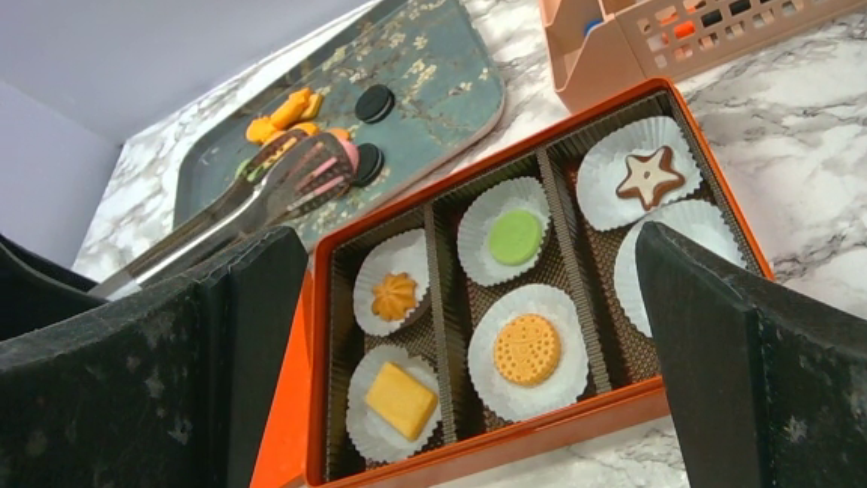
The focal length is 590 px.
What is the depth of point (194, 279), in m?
0.10
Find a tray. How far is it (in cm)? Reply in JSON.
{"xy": [473, 439], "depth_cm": 34.3}
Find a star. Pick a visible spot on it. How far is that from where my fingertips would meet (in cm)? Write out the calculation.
Where the fingertips would meet: pixel (463, 238), depth ≈ 14.9 cm
Star: pixel (651, 179), depth ≈ 42.3 cm
Forward = object depth - fingertip depth = 42.3 - 14.9 = 27.4 cm
Right of the fingertips ≈ 12.4 cm
Down from the fingertips ≈ -0.6 cm
Total distance = √(forward² + right² + down²) = √(27.4² + 12.4² + (-0.6)²) = 30.1 cm
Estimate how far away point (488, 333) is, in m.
0.43
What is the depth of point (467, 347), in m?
0.42
